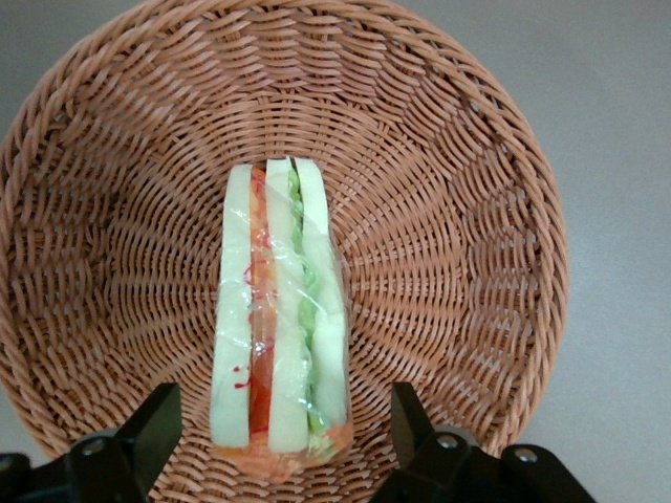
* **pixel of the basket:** (x=472, y=210)
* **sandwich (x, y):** (x=278, y=335)
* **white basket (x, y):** white basket not visible
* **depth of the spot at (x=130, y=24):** 18.9 cm
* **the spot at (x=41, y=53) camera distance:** 24.4 cm
